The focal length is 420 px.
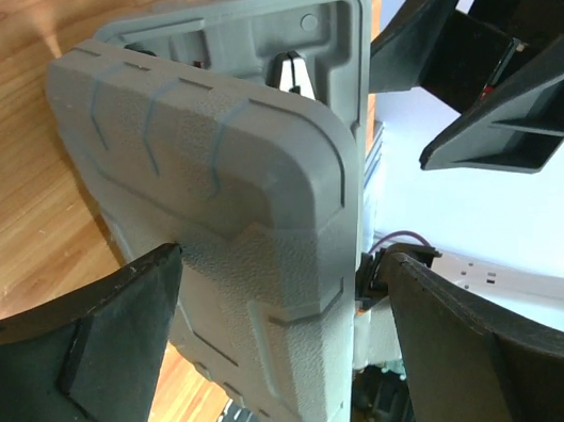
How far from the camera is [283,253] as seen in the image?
10.3cm

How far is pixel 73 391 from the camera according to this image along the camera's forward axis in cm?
7.7

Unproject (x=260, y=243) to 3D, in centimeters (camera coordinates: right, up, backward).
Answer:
(-0.5, -0.8, -10.5)

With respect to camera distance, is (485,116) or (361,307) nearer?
(485,116)

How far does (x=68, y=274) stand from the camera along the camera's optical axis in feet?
0.631

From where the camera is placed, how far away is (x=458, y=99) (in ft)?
0.824

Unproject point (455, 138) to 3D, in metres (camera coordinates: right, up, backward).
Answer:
(0.078, 0.033, -0.186)

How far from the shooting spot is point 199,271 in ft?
0.475

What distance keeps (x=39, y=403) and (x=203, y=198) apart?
0.058 meters

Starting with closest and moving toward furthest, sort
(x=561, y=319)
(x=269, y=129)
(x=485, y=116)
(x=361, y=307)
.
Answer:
(x=269, y=129)
(x=485, y=116)
(x=561, y=319)
(x=361, y=307)

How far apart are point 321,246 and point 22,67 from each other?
12.9 centimetres

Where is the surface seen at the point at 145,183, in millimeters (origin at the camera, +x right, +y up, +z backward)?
(-43, 9, -130)

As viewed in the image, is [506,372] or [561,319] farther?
[561,319]

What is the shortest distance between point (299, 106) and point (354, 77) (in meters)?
0.111

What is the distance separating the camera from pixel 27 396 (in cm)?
6.4

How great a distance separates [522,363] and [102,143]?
12.6 cm

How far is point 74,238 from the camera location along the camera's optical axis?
190 millimetres

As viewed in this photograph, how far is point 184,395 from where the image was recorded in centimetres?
32.4

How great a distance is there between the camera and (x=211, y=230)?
0.119 m

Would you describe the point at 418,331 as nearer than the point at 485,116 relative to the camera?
Yes

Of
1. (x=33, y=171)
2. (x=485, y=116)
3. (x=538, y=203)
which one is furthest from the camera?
(x=538, y=203)

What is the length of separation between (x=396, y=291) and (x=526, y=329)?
56mm
